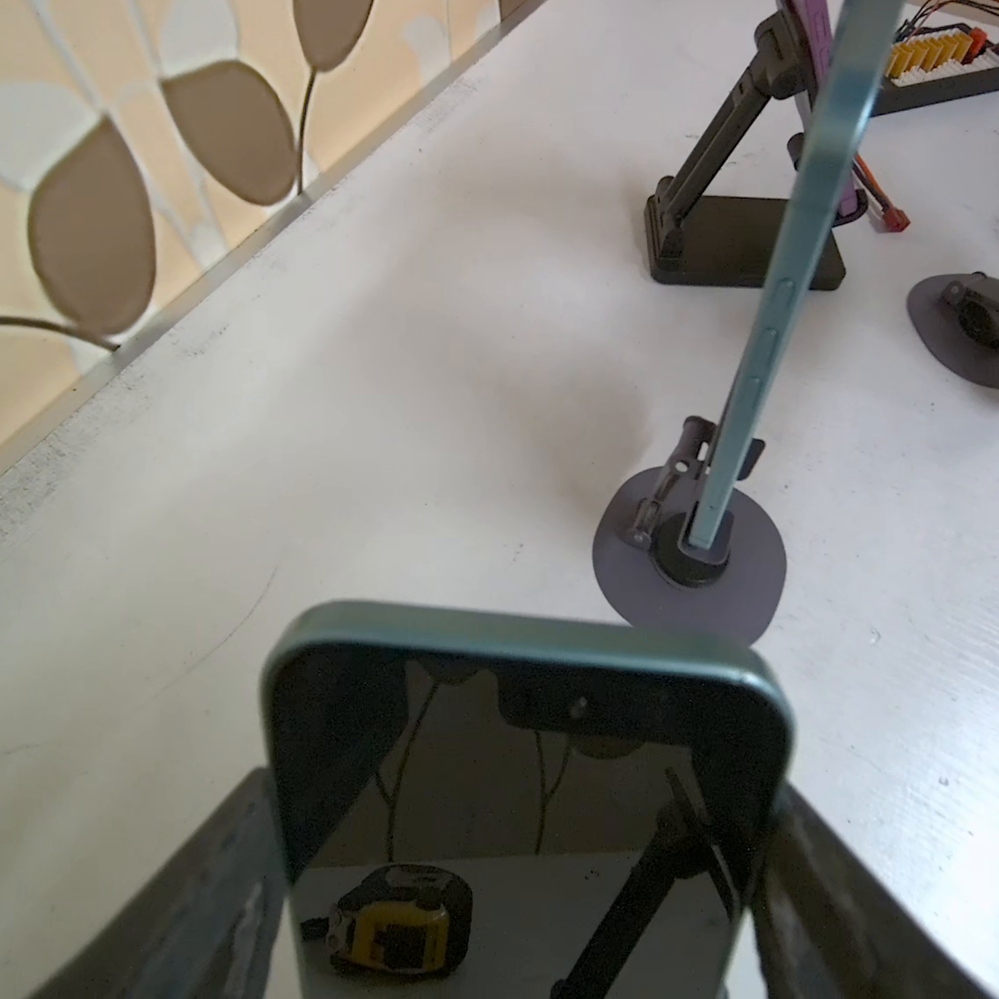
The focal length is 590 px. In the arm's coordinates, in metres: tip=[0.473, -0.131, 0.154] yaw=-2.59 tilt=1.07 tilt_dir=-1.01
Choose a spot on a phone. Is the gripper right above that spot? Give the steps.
Phone: at (526, 747)
Where the gripper would land: (515, 810)
Gap right in the image ≈ 0.003 m
Gap up in the image ≈ 0.004 m
Image right, in the arm's axes = (cos(yaw), sin(yaw)) = (cos(-2.59), sin(-2.59)) = (-0.852, -0.524)
Image up, in the arm's axes = (-sin(yaw), cos(yaw)) = (0.524, -0.852)
Move = gap right · image right + gap up · image up = 0.003 · (-0.852, -0.524) + 0.004 · (0.524, -0.852) = (0.000, -0.005) m
Goal = tip + move = (0.473, -0.131) + (0.000, -0.005) = (0.473, -0.136) m
Length of the move = √(0.000² + (-0.005)²) = 0.005 m
Lined up (within 0.02 m)? 0.005 < 0.02, so yes
